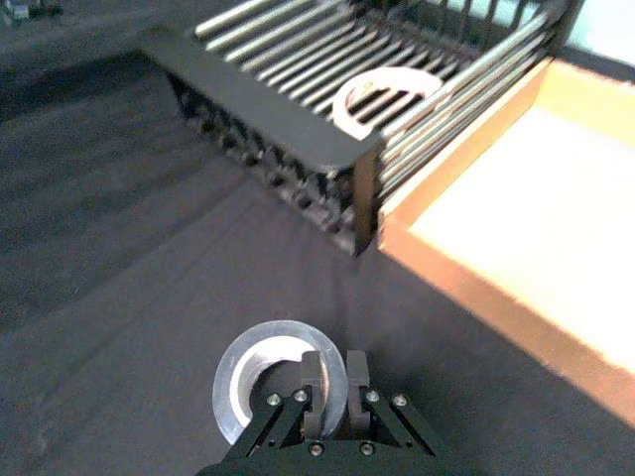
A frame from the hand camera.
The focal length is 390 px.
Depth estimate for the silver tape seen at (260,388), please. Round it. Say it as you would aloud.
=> twenty-one centimetres
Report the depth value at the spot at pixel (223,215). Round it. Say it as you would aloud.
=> twenty-nine centimetres
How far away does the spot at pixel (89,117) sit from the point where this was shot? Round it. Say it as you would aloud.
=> thirty-eight centimetres
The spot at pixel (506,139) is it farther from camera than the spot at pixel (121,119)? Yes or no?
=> no
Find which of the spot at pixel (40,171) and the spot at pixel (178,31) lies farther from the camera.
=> the spot at pixel (40,171)
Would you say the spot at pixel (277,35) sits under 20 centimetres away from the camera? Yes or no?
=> no
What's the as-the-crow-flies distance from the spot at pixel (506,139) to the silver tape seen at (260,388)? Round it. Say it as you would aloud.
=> twenty-six centimetres
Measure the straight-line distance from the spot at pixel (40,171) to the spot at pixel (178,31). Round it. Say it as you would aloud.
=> eighteen centimetres
